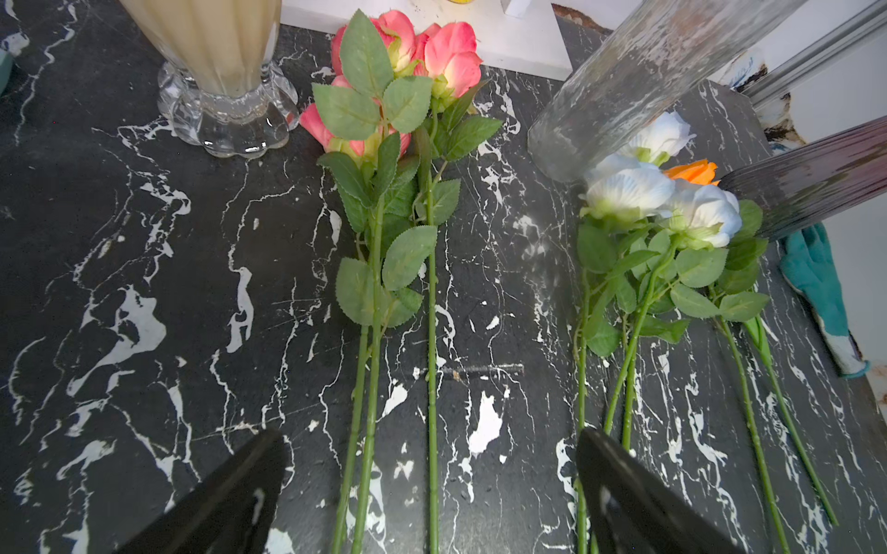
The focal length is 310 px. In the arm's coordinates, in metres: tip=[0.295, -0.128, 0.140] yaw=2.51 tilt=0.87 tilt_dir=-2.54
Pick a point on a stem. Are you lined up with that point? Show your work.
Stem: pixel (365, 328)
Spot straight below the gripper: (366, 414)
Gap right in the picture ≈ -0.006 m
Gap up in the picture ≈ 0.052 m
Picture right, in the arm's axes = (cos(yaw), sin(yaw)) = (cos(2.51), sin(2.51)) = (-0.807, 0.590)
Picture up, in the arm's axes = (-sin(yaw), cos(yaw)) = (-0.590, -0.807)
Move = gap right × picture right + gap up × picture up = -0.006 × (-0.807, 0.590) + 0.052 × (-0.590, -0.807) = (-0.026, -0.046) m
New position = tip + move = (0.295, -0.128) + (-0.026, -0.046) = (0.269, -0.174) m
Length of the move = √((-0.026)² + (-0.046)²) = 0.053 m
Lined up (within 0.02 m)? 0.053 ≥ 0.02, so no
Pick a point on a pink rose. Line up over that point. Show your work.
Pink rose: pixel (445, 47)
Spot straight below the gripper: (366, 414)
Gap right in the picture ≈ 0.041 m
Gap up in the picture ≈ 0.271 m
Picture right, in the arm's axes = (cos(yaw), sin(yaw)) = (cos(2.51), sin(2.51)) = (-0.807, 0.590)
Picture up, in the arm's axes = (-sin(yaw), cos(yaw)) = (-0.590, -0.807)
Move = gap right × picture right + gap up × picture up = 0.041 × (-0.807, 0.590) + 0.271 × (-0.590, -0.807) = (-0.193, -0.195) m
New position = tip + move = (0.295, -0.128) + (-0.193, -0.195) = (0.102, -0.323) m
Length of the move = √((-0.193)² + (-0.195)²) = 0.274 m
Lined up before the move (within 0.02 m)? 0.274 ≥ 0.02, so no
